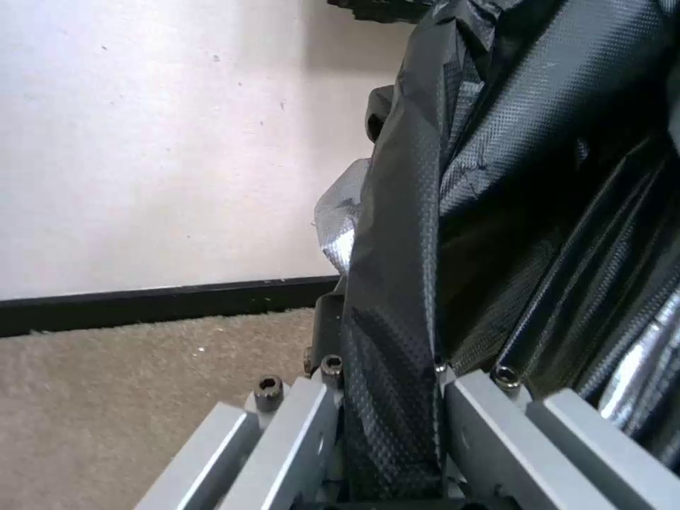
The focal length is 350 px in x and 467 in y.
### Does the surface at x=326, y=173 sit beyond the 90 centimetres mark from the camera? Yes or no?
No.

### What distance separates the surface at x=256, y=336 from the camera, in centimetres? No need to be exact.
59 centimetres.

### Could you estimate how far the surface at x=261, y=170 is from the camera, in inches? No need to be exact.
It's about 19 inches away.

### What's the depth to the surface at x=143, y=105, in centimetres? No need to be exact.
Close to 39 centimetres.

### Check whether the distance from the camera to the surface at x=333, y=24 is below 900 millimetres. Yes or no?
Yes.

